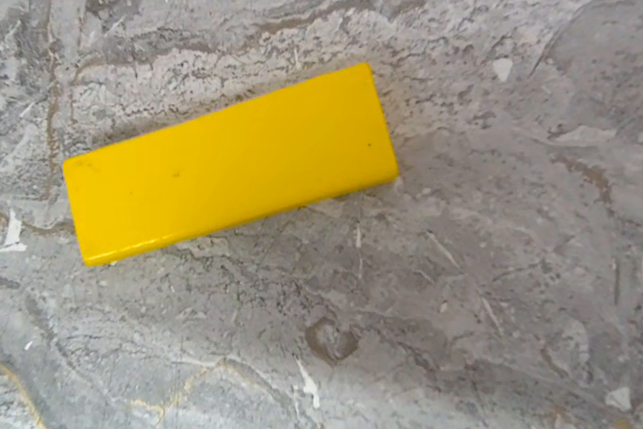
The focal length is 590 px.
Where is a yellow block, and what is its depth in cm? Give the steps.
Position in the image: (289, 148)
Edge pixels: (72, 210), (383, 120)
Apparent span = sqrt((383 - 72)**2 + (210 - 120)**2) = 324 px
Real span ~ 9.1 cm
Distance from the camera = focal length * real span / apparent span = 590 * 9.1 / 324 = 16.6 cm
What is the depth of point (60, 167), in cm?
18.8
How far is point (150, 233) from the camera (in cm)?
16.5
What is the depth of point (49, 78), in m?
0.191
